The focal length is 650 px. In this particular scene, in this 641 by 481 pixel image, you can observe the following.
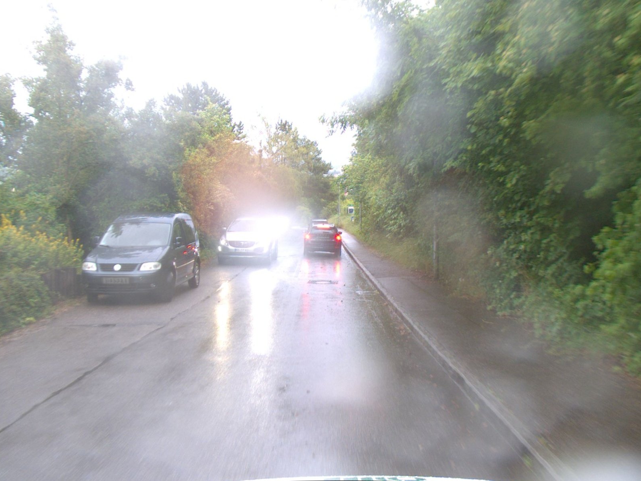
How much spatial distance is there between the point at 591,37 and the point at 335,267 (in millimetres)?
18527

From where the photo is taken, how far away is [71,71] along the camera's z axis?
1622cm

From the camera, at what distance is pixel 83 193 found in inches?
750

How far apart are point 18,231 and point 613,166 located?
35.6ft

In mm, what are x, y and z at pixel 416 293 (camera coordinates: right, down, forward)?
(2082, 1082, 13923)

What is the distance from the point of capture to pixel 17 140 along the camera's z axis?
18.0m

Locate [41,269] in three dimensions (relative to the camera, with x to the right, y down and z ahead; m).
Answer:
(-5.19, 0.52, 12.21)

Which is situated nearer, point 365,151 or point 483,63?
point 483,63

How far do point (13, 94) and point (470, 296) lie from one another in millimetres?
12934

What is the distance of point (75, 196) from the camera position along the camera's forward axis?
16996 millimetres

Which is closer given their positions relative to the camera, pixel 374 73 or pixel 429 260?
pixel 374 73

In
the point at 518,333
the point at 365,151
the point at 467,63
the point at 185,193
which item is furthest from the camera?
the point at 185,193

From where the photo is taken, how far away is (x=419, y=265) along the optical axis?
20029 mm

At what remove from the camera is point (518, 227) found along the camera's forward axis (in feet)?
35.6

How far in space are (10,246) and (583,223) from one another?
914 cm

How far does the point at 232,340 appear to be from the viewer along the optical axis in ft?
28.1

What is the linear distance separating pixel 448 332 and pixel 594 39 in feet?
14.0

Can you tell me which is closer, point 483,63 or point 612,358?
point 612,358

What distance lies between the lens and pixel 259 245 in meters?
23.2

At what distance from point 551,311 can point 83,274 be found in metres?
10.2

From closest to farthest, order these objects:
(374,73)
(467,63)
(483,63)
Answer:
(483,63) → (467,63) → (374,73)

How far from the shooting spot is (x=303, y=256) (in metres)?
29.1

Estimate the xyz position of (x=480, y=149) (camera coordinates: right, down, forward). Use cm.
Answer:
(255, -139, 1025)
